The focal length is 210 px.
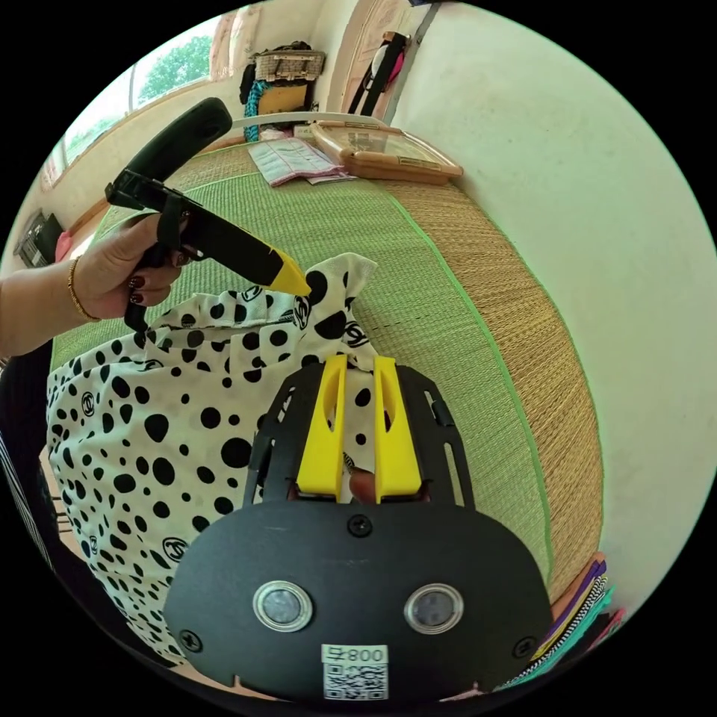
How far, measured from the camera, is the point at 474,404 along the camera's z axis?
239mm

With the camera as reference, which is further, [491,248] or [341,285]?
[491,248]

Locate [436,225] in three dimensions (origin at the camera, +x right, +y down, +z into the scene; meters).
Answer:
(0.148, -0.273, 0.348)

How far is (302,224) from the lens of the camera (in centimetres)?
28.3

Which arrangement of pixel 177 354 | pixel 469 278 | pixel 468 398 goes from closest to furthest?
pixel 177 354 → pixel 468 398 → pixel 469 278

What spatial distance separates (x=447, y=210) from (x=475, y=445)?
0.48 metres

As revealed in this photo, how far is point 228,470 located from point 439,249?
17.01 inches

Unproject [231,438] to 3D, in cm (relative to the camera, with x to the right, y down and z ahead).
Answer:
(-12.8, 7.3, 17.3)

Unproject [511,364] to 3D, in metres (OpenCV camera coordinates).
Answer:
(0.231, 0.002, 0.275)

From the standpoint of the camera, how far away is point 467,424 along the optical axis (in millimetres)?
229

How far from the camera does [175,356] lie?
0.564 feet

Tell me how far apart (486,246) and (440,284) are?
0.21 m

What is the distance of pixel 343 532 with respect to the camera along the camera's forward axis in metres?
0.04

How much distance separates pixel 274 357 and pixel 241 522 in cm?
18.2

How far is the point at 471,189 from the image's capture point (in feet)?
1.38

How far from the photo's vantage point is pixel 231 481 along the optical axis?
0.16 meters

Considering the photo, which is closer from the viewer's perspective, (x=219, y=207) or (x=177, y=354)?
(x=177, y=354)

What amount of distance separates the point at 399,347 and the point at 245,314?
184 millimetres

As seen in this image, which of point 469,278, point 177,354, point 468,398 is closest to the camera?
point 177,354

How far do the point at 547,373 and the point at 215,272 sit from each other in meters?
0.56

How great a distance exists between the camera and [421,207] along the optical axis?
362mm

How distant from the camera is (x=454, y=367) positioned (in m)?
0.25

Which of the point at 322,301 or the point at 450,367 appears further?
the point at 450,367
